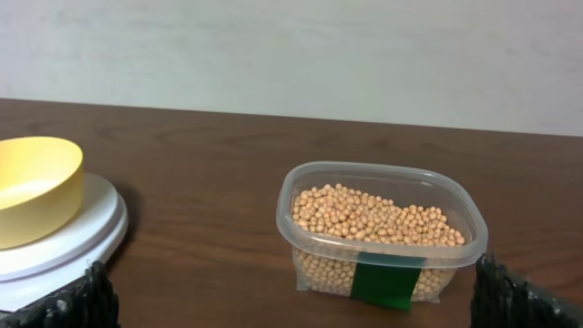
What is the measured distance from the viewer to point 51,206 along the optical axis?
0.271m

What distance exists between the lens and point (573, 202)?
1.403ft

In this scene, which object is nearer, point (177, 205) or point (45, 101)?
point (177, 205)

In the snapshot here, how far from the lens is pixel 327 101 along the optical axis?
598 millimetres

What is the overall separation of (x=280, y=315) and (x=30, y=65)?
2.022 feet

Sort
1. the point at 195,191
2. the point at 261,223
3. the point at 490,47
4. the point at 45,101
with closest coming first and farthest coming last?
1. the point at 261,223
2. the point at 195,191
3. the point at 490,47
4. the point at 45,101

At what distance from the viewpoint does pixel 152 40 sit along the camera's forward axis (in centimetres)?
56.9

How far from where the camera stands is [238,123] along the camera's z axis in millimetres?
587

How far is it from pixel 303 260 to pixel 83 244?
0.592ft

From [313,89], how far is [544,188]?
1.149 feet

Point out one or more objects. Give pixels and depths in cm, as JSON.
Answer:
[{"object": "beans", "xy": [379, 214], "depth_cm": 30.1}]

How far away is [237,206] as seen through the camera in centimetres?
40.0

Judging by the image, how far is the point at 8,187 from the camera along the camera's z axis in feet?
1.064

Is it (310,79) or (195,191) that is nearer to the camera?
(195,191)

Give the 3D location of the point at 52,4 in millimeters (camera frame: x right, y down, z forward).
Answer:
(-369, -246, 554)

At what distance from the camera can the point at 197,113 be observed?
619mm

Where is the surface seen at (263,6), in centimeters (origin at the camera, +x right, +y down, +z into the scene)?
(-4.1, -23.2, 53.2)

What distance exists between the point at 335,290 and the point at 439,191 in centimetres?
13.1
